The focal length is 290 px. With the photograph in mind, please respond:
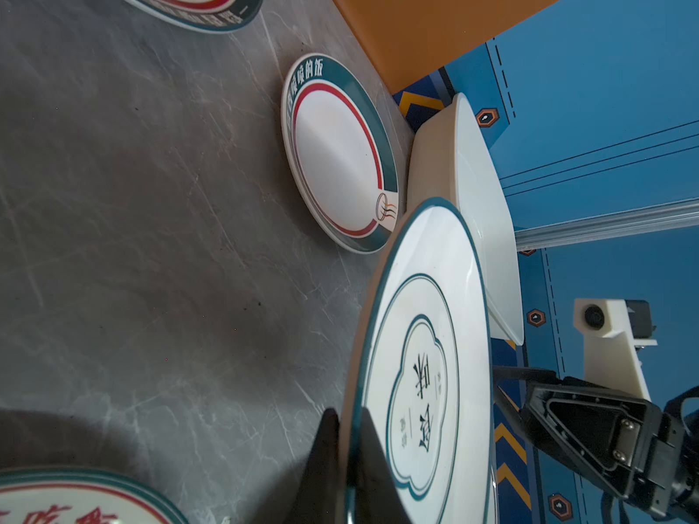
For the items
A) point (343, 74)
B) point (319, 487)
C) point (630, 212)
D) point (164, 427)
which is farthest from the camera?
point (630, 212)

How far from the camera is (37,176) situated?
0.138 m

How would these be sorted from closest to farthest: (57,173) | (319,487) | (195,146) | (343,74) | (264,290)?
1. (319,487)
2. (57,173)
3. (195,146)
4. (264,290)
5. (343,74)

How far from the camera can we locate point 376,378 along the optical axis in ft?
0.397

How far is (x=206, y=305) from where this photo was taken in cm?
19.5

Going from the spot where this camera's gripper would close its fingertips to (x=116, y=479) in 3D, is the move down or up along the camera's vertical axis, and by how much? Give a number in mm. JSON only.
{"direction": "down", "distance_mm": 41}

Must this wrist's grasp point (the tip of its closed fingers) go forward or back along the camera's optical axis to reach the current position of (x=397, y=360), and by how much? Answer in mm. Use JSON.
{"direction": "forward", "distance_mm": 44}

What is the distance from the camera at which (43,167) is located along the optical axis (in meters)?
0.140

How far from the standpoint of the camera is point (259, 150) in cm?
24.8

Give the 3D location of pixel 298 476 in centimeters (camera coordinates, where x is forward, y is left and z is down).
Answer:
(23.7, 4.1, 16.0)

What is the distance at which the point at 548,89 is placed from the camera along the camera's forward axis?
49.7 cm

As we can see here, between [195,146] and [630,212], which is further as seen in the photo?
[630,212]

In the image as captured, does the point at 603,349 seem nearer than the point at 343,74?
Yes

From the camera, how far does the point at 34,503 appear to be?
4.51 inches

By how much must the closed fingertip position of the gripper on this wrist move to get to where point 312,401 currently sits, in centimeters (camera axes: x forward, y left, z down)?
(16.4, 3.1, 6.4)

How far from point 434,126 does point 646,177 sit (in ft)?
1.723

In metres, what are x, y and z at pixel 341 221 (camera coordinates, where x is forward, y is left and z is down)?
(0.324, 0.010, -0.042)

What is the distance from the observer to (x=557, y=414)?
0.240 metres

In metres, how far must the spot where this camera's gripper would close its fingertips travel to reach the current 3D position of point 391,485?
0.033

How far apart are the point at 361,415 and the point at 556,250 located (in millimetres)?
956

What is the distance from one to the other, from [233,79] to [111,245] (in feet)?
0.513

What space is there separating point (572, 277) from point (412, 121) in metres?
0.600

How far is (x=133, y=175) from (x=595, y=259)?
985 mm

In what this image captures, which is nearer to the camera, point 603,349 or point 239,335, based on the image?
point 239,335

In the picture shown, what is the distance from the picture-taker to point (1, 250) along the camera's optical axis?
0.126 metres

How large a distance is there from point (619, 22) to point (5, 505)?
0.703 m

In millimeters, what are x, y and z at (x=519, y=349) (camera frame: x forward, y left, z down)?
(805, -461, 222)
